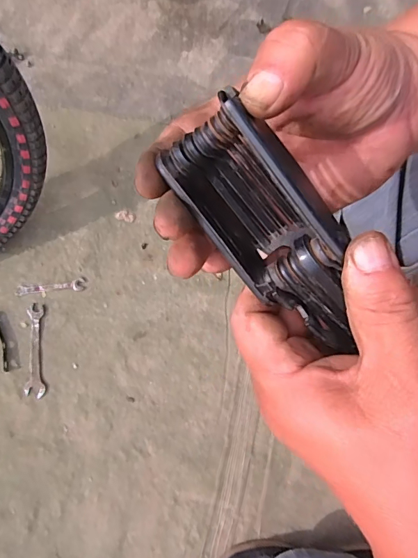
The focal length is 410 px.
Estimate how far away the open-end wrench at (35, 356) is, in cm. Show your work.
Edges: (36, 302), (35, 398)
Physical span across the view: about 15.9 cm
Span in pixels = sqrt((36 - 35)^2 + (398 - 302)^2) = 96 px
Distance = focal length * physical span / span in pixels = 410 * 15.9 / 96 = 67.9 cm
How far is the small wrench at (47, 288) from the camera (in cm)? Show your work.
Edges: (15, 292), (87, 283)
Physical span across the view: about 12.3 cm
Span in pixels = sqrt((87 - 15)^2 + (292 - 283)^2) = 73 px
Distance = focal length * physical span / span in pixels = 410 * 12.3 / 73 = 69.1 cm
